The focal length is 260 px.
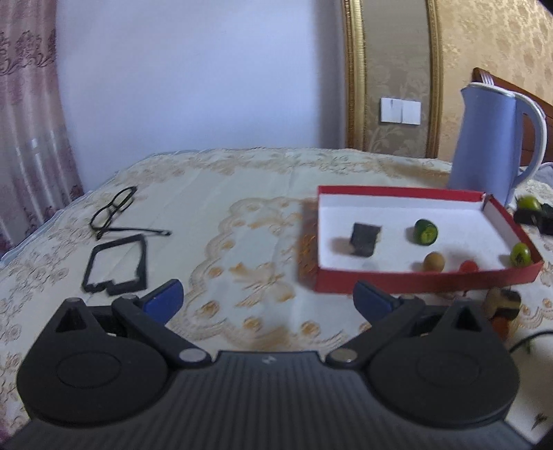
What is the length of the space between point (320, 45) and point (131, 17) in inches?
30.56

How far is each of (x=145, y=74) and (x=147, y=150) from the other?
0.32 meters

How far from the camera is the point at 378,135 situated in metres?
0.86

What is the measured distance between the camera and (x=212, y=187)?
19.38 inches

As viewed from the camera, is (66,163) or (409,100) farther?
(66,163)

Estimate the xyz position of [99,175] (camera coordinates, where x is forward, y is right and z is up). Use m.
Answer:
(1.017, -0.802, 0.204)

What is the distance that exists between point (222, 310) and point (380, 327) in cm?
18.7

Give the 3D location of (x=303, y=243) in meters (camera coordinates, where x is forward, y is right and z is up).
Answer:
(0.319, 0.042, -0.031)

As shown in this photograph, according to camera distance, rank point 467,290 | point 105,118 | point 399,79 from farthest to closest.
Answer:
point 105,118 > point 399,79 > point 467,290

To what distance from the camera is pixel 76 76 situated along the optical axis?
2.548 ft

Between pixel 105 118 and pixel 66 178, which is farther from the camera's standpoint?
pixel 66 178

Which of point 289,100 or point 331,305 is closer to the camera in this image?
point 331,305

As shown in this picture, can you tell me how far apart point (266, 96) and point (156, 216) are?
2.231 ft

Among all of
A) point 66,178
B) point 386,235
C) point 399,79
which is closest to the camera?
point 386,235

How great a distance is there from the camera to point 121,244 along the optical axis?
336 mm

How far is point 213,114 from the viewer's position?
0.91 m

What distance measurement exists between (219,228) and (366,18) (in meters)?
0.87

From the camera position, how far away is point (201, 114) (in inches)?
35.79

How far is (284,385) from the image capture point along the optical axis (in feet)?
0.17

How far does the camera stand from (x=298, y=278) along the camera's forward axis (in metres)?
0.27

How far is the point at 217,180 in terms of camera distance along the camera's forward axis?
0.52m

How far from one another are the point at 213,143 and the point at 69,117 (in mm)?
741

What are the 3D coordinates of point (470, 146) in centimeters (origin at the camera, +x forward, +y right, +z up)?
(35.5, 37.2, 13.3)
